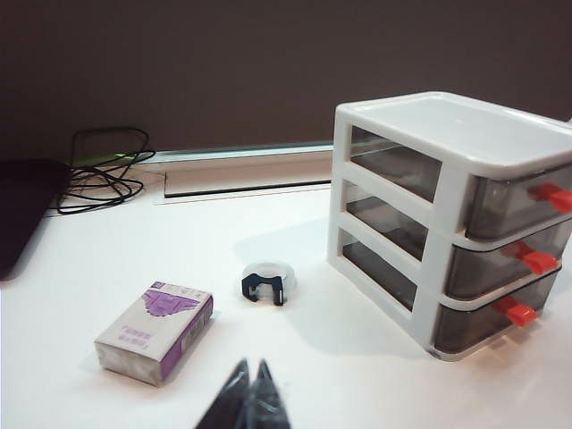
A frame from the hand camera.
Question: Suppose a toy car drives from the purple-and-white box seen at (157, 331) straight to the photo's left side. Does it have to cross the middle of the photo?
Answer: No

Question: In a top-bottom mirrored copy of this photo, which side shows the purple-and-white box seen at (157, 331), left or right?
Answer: Left

